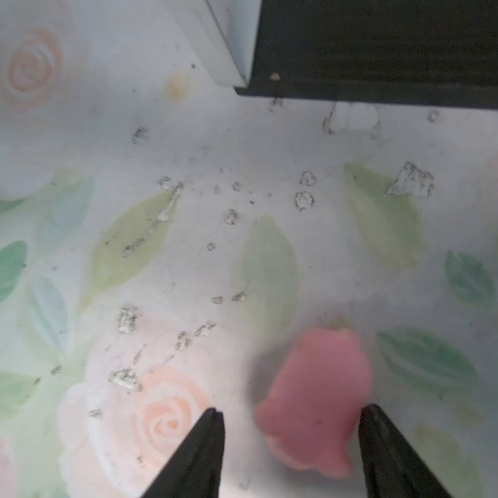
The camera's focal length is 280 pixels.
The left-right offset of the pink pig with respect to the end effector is 9 mm to the right.
